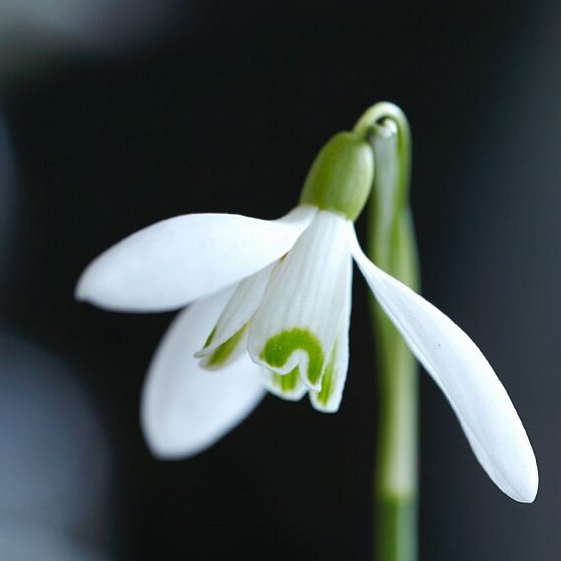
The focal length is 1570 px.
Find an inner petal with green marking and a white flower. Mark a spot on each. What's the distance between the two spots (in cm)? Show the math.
Inner petal with green marking: pixel (295, 353), depth ≈ 11.1 cm
White flower: pixel (288, 320), depth ≈ 11.1 cm
Difference in the image plane ≈ 0.2 cm
Depth difference = 11.1 − 11.1 = 0.0 cm
Straight-line distance = √(difference in the image plane² + depth difference²) = √(0.2² + 0.0²) = 0.2 cm
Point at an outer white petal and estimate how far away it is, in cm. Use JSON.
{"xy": [461, 382], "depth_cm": 10.4}
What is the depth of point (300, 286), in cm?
11.1
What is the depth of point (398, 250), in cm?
11.6
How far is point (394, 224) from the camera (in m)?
0.116
